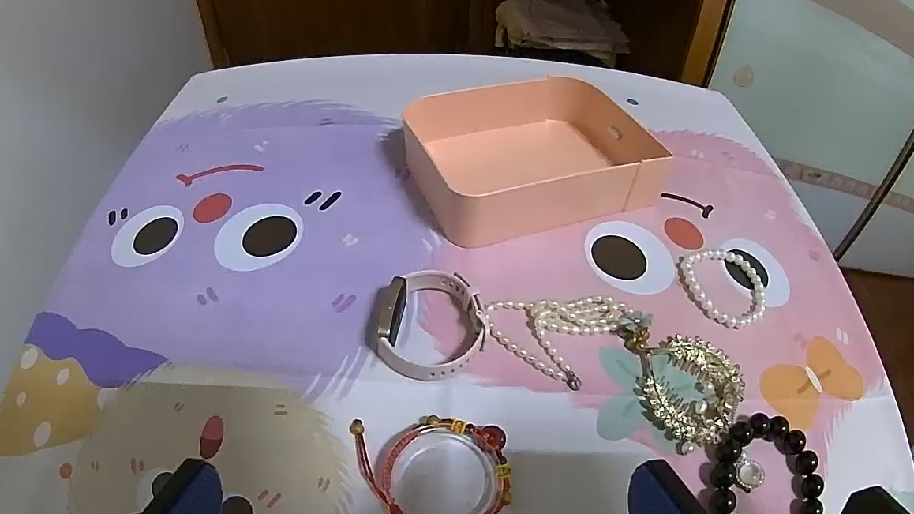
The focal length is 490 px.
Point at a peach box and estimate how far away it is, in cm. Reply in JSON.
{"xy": [507, 160], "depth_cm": 37.0}
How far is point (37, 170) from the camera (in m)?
0.70
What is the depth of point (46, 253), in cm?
75.8
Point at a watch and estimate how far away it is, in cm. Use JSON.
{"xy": [393, 295], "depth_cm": 27.8}
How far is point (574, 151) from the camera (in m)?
0.38
